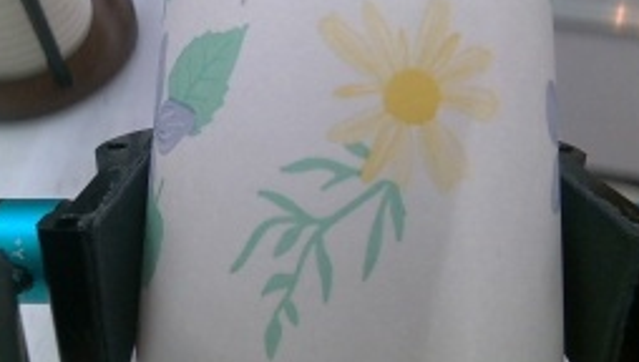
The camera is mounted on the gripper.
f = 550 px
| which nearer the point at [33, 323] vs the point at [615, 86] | point at [33, 323] |
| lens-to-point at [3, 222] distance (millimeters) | 70 |
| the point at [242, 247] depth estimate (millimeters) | 64 |
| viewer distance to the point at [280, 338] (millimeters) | 63 |
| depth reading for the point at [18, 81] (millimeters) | 232 |
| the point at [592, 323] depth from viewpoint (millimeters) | 70 |
